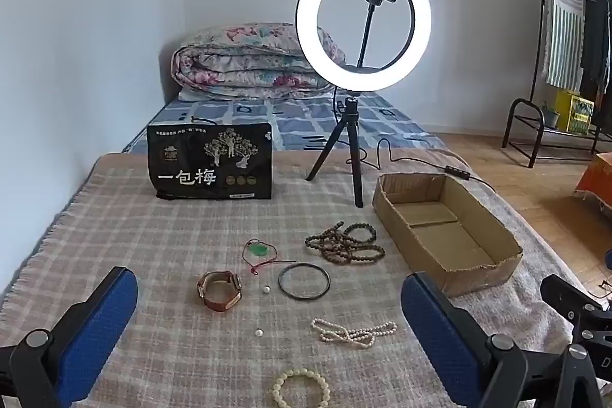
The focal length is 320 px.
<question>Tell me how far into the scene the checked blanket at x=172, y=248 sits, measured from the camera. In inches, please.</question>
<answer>18.9</answer>
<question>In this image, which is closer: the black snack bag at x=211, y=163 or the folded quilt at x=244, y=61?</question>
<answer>black snack bag</answer>
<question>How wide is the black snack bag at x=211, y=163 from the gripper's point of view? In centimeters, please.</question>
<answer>14.3</answer>
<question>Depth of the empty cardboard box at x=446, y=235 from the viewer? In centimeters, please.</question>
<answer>48.9</answer>
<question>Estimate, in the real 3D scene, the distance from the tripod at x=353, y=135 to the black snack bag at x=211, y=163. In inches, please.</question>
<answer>10.8</answer>
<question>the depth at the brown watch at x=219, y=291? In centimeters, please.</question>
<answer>40.8</answer>
